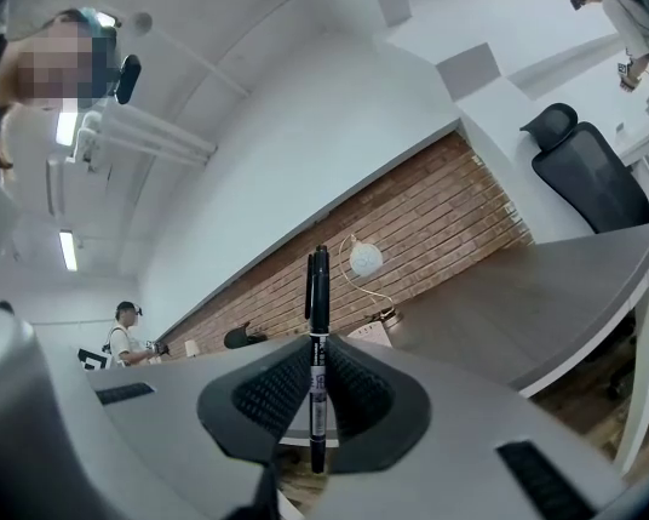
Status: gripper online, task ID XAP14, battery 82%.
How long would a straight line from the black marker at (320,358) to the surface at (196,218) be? 220.2 cm
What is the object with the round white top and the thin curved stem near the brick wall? It is a small desk lamp.
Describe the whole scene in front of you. My gripper is holding a black marker upright in front of grey desks in an office-like room. Behind the desks are a brick-patterned wall section, a small lamp with a round white shade and an office chair with a black back. A few people are also visible around the edges of the view, and long lights shine on the ceiling.
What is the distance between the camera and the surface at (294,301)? 127.4 cm
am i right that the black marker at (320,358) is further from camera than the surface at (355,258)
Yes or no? no
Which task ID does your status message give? XAP14
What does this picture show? It shows a gripper holding a black pen-like marker over a grey desk, with a white and brick-patterned wall, an office chair and some people in the background.
